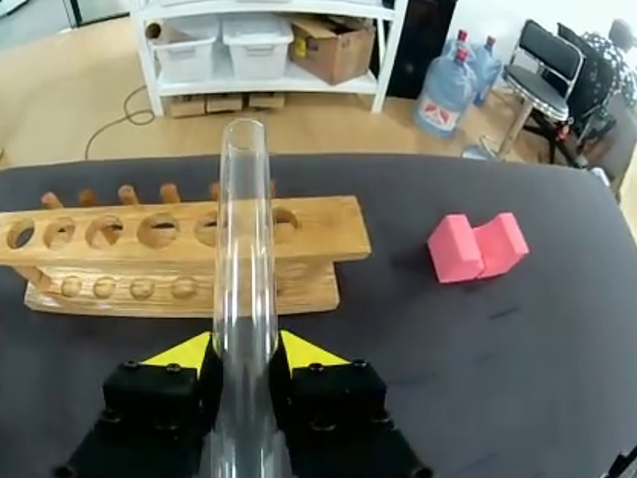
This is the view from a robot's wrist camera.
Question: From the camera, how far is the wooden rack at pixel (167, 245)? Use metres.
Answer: The depth is 0.143 metres.

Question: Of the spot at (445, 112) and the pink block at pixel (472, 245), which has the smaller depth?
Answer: The closer one is the pink block at pixel (472, 245).

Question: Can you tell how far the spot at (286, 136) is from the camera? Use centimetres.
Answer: It's 142.6 centimetres away.

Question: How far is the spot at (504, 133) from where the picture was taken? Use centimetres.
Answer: Depth: 177.9 centimetres.

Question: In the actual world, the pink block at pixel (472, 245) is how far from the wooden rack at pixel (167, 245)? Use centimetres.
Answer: About 21.5 centimetres.

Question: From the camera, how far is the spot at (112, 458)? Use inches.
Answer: 1.9 inches or so.

